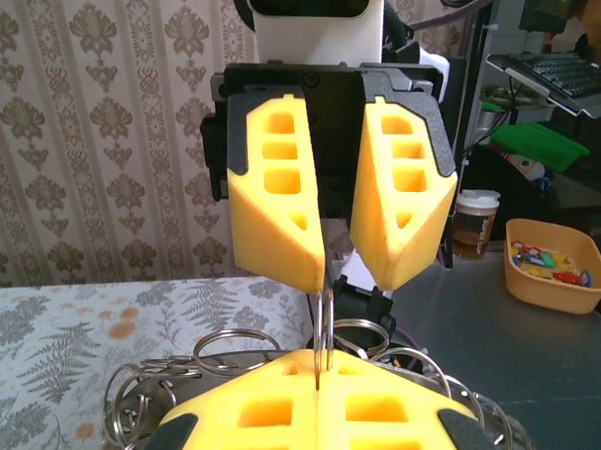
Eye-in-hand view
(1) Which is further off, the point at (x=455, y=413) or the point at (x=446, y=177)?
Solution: the point at (x=446, y=177)
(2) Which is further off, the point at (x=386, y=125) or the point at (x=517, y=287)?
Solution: the point at (x=517, y=287)
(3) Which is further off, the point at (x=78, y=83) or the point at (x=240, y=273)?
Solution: the point at (x=240, y=273)
